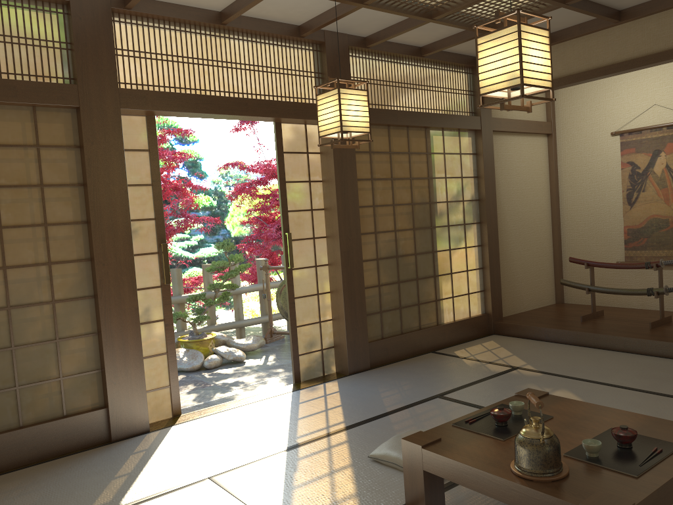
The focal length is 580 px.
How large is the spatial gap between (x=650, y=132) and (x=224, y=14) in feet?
15.2

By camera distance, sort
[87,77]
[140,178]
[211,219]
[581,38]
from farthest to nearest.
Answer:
[211,219], [581,38], [140,178], [87,77]

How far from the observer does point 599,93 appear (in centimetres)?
667

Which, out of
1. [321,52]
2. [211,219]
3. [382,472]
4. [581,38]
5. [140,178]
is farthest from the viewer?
[211,219]

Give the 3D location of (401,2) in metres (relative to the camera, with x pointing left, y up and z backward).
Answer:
(-0.49, 1.86, -4.33)

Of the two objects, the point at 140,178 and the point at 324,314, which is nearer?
the point at 140,178

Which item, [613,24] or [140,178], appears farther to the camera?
[613,24]

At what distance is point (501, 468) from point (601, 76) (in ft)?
13.7

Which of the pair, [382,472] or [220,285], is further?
[220,285]

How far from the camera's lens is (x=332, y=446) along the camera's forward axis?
11.7ft

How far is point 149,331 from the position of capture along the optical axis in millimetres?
4258

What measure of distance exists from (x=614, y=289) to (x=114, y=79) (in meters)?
4.99

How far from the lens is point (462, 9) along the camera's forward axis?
4.59 meters

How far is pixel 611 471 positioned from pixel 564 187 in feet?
17.8

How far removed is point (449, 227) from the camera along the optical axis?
6091 mm

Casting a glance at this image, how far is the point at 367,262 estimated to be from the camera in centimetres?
540

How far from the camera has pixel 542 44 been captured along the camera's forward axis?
7.93 ft

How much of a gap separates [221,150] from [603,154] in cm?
695

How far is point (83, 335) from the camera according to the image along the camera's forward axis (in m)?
3.87

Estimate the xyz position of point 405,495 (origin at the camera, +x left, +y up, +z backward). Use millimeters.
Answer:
(-321, -1123, -2696)

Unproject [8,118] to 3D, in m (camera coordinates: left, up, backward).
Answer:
(2.03, 0.83, -3.61)

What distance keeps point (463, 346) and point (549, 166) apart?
2.74 meters

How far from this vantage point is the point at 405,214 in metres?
5.70
